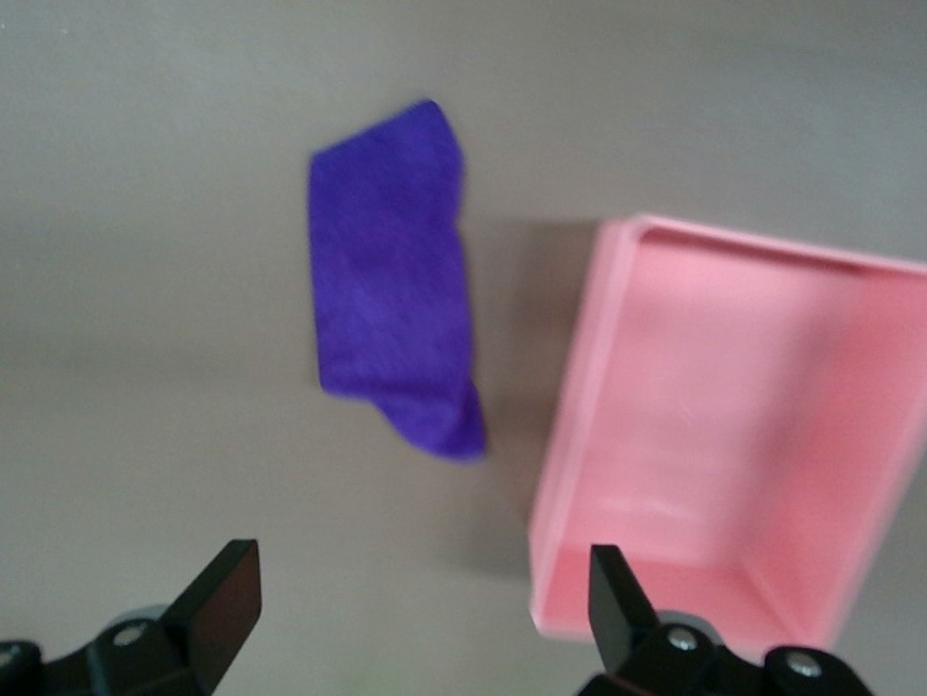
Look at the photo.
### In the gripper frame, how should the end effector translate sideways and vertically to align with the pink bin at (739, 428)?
Right: 25.6 centimeters and down: 4.8 centimeters.

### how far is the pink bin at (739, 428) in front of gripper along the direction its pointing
32.5 centimeters.

